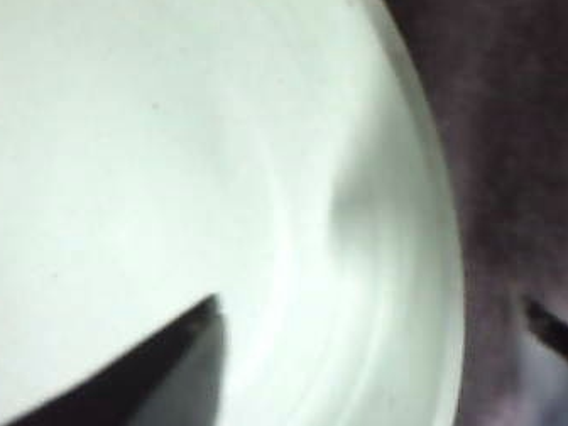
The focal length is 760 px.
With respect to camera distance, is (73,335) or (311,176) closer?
(311,176)

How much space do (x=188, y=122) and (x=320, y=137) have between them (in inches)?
1.27

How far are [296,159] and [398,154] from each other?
0.084 ft

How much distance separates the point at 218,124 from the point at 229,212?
0.019m

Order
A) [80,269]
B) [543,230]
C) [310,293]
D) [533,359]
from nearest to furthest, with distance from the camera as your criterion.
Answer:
[533,359]
[543,230]
[310,293]
[80,269]

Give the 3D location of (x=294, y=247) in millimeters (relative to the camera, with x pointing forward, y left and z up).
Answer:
(156, -2, -7)

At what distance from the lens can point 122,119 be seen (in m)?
0.168

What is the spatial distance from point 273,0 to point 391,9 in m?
0.022

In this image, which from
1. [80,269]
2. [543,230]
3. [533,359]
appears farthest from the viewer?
[80,269]

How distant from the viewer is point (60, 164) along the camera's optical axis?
179 mm

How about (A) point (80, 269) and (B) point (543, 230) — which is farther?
(A) point (80, 269)

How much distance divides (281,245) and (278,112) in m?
0.028

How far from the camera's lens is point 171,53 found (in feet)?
0.518

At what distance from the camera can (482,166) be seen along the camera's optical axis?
0.450ft

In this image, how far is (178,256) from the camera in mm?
171

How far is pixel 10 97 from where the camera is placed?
0.180 metres

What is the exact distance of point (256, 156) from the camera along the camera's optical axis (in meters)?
0.154

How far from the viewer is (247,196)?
15.9 cm

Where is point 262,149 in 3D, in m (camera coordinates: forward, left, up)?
(0.153, 0.004, 0.013)

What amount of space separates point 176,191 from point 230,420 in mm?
53

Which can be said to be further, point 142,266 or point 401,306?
point 142,266

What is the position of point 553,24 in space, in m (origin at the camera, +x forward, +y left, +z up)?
(0.125, -0.046, 0.032)

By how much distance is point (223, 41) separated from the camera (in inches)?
5.89
